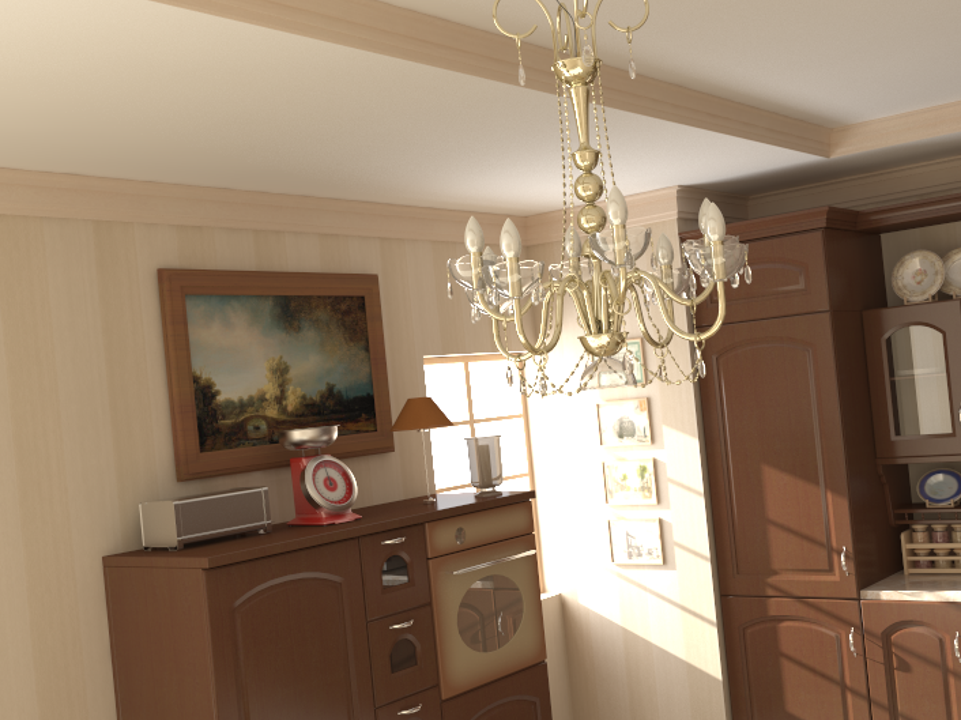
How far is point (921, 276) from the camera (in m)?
4.80
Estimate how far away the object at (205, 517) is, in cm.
376.5
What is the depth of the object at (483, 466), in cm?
451.1
